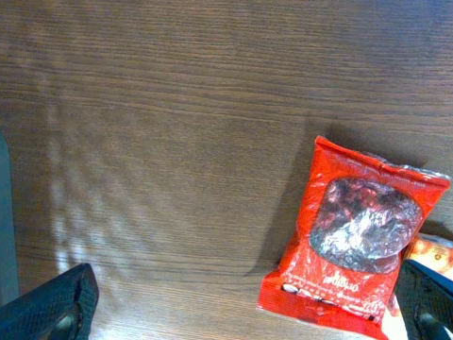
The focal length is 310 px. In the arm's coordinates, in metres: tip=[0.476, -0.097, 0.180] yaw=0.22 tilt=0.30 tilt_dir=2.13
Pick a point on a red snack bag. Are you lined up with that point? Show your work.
Red snack bag: at (371, 198)
Going straight down, the gripper lands at: (270, 171)
Gap right in the image ≈ 0.084 m
Gap up in the image ≈ -0.014 m
Image right, in the arm's axes = (cos(yaw), sin(yaw)) = (cos(0.22), sin(0.22)) = (0.976, 0.218)
Image up, in the arm's axes = (-sin(yaw), cos(yaw)) = (-0.218, 0.976)
Move = gap right × image right + gap up × image up = 0.084 × (0.976, 0.218) + (-0.014) × (-0.218, 0.976) = (0.085, 0.005) m
Goal = tip + move = (0.476, -0.097) + (0.085, 0.005) = (0.561, -0.092) m
Distance to move = √(0.085² + 0.005²) = 0.085 m
Lined up (within 0.02 m)? 0.085 ≥ 0.02, so no
